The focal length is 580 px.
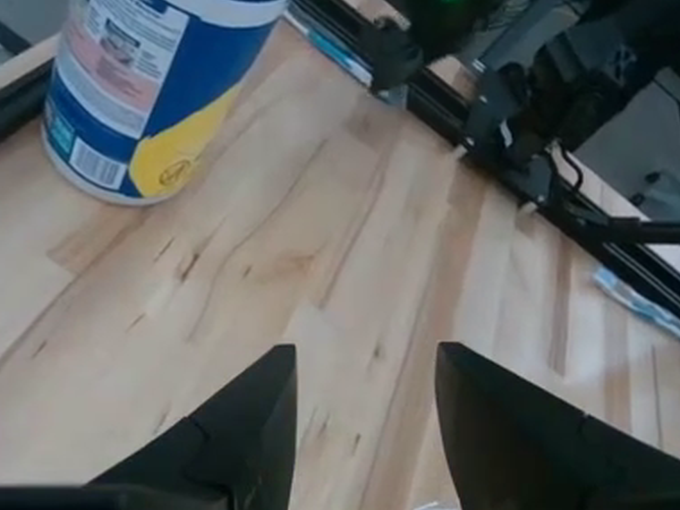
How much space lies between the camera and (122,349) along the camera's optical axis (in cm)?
34.4

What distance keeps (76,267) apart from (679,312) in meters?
0.695

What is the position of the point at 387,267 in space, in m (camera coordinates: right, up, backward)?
(0.041, -0.011, -0.508)

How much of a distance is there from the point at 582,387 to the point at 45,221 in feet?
1.617

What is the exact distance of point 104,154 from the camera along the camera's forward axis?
35.4cm

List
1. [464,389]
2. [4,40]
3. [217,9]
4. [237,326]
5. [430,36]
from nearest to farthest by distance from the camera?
1. [464,389]
2. [217,9]
3. [237,326]
4. [430,36]
5. [4,40]

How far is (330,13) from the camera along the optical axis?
0.661 metres

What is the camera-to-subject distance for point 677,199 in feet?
10.086

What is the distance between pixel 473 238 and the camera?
1.977 feet

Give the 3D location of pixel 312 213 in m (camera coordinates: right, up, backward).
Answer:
(-0.024, 0.035, -0.495)

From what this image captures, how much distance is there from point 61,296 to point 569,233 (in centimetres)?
57.3

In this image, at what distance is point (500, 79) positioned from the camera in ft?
2.539

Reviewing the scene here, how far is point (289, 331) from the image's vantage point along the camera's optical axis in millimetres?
416

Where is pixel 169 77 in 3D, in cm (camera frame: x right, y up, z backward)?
(-9.2, 9.5, -30.9)

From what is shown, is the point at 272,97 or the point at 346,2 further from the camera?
the point at 346,2

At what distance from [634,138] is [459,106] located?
3.138 m

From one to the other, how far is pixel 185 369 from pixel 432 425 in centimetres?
19.5

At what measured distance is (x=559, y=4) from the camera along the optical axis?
5.708ft

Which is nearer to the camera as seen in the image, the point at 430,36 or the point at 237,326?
the point at 237,326

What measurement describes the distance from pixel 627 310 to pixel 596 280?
55mm

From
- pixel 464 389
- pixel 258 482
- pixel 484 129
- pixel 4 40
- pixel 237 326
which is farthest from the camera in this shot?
pixel 4 40

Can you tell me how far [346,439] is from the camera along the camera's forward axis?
394 mm

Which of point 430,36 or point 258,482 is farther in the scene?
point 430,36
